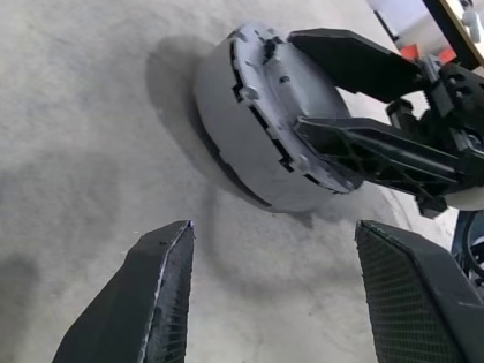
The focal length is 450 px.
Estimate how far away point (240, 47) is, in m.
0.190
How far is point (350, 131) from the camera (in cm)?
17.9
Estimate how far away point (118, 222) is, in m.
0.114
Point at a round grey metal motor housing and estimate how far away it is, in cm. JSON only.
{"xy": [256, 84], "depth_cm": 18.2}
